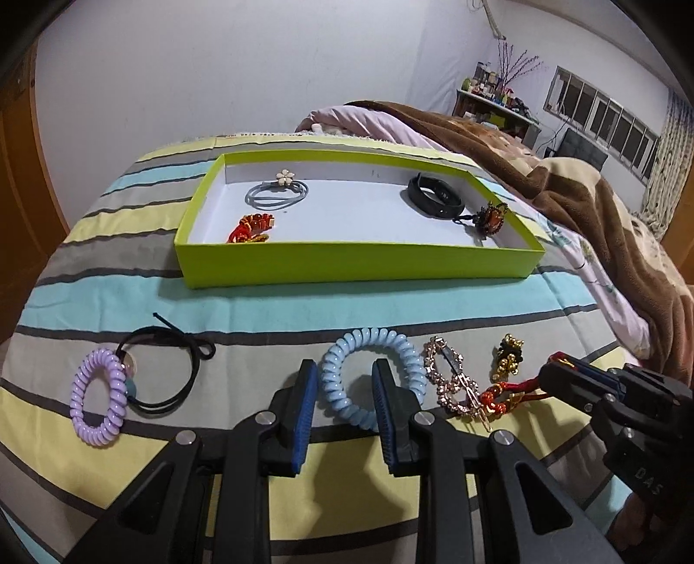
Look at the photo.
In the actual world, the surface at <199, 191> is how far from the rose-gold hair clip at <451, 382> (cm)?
about 21.0 cm
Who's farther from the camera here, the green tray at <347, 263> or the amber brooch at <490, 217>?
the amber brooch
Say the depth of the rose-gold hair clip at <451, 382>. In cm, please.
about 13.3 cm
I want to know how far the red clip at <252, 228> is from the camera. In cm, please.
about 17.9 cm
